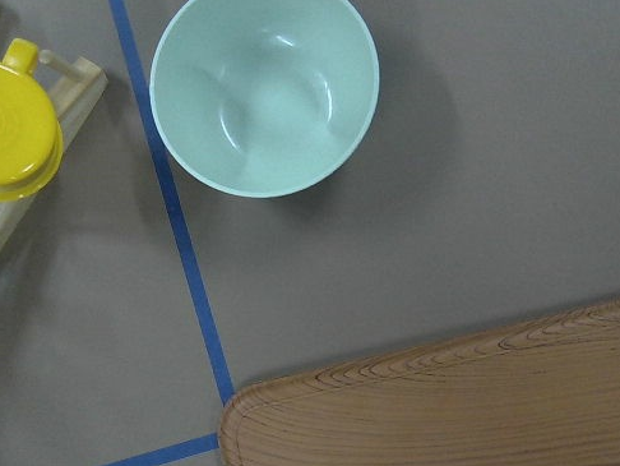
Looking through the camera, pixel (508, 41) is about 38.6 centimeters away.
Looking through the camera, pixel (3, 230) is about 40.1 centimeters away.
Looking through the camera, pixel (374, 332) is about 37.6 centimeters away.
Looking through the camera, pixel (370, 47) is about 33.7 centimeters away.
